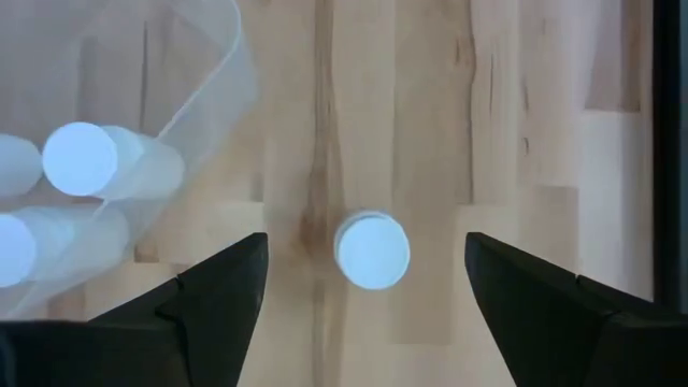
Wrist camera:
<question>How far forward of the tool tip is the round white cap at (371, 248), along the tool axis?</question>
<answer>54 mm.</answer>
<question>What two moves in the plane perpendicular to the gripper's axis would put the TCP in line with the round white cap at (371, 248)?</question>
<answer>Right 3 mm / down 29 mm.</answer>
